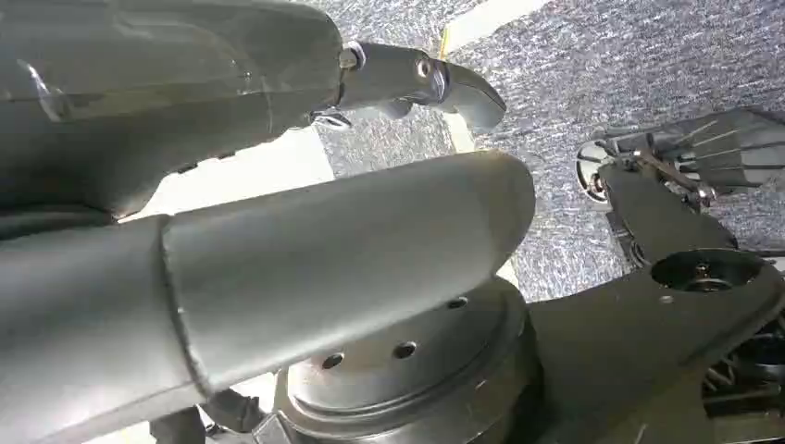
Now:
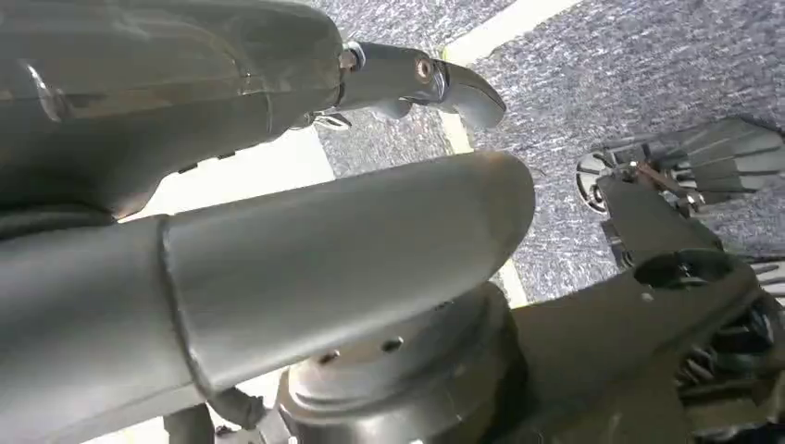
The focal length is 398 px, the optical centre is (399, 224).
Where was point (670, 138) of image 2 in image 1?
[675, 128]
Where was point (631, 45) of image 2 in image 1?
[642, 29]
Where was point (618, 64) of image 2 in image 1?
[627, 49]
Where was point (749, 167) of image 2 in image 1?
[754, 161]
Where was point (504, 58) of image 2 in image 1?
[507, 38]
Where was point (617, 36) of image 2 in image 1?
[629, 19]
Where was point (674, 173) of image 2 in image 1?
[677, 164]
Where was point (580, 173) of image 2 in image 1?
[581, 161]
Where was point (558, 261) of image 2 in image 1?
[552, 248]
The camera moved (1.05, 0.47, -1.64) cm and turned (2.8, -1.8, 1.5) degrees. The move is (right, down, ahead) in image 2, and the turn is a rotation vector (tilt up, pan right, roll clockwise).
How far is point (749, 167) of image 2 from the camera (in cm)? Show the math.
Same point in image 1: (754, 161)
Lens distortion: small
With the camera's turn undone = (754, 161) rotated by (-2.8, 1.8, -1.5) degrees = (773, 170)
Disparity in x = 773 - 749 = 24 px
Pixels from centre = 773 - 399 = 374 px
Depth = (focal length * move right - pixels from centre * move ahead) / disparity = (398 * 1.05 - 374 * (-1.64)) / 24 = (417.9 - (-613.36)) / 24 = 1031.26 / 24 = 43.0 cm
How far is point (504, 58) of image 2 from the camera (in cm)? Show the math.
Same point in image 1: (507, 38)
Lens distortion: small
With the camera's turn undone = (507, 38) rotated by (-2.8, 1.8, -1.5) degrees = (513, 57)
Disparity in x = 513 - 504 = 9 px, too small to triangulate
Depth ~ 60.2 cm
